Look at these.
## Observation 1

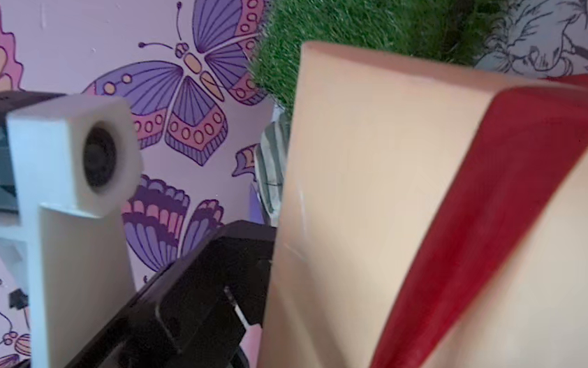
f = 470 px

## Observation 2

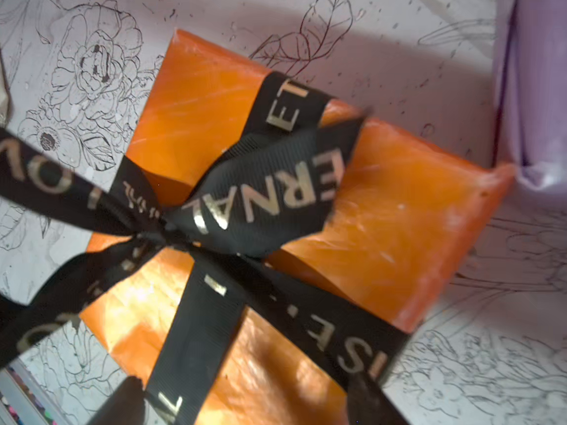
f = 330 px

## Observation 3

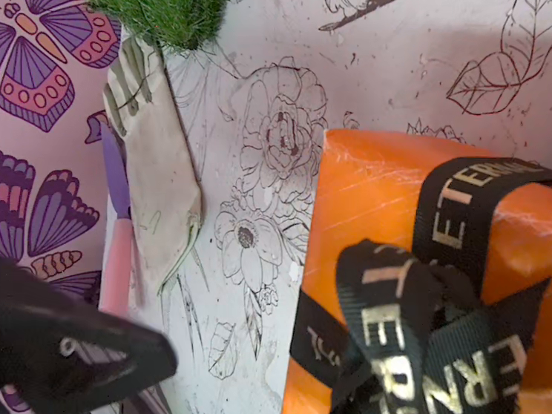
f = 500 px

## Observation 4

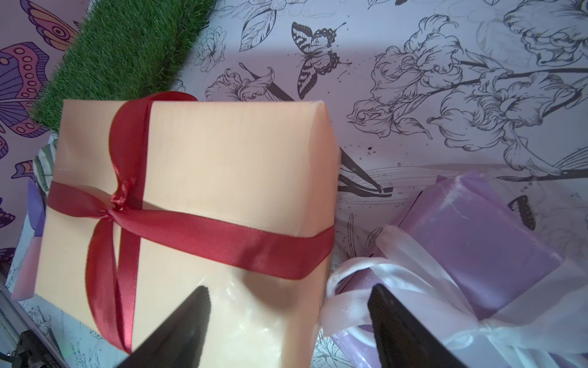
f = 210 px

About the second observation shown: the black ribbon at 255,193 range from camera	8.8 centimeters
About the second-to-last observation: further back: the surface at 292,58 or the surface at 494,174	the surface at 292,58
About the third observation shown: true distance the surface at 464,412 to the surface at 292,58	27.9 centimeters
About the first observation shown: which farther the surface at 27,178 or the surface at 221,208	the surface at 221,208
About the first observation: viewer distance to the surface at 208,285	19.1 centimeters
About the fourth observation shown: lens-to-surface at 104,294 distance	13.8 centimeters
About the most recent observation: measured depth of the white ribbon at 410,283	12.4 centimeters
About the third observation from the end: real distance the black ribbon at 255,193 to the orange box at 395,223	4.3 centimeters
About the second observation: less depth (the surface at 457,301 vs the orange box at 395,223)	the orange box at 395,223
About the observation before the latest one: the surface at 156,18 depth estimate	47.0 centimeters
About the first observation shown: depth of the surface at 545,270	6.3 centimeters
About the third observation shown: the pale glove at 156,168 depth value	52.9 centimeters
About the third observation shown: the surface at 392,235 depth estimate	15.0 centimeters
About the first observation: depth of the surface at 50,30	51.8 centimeters
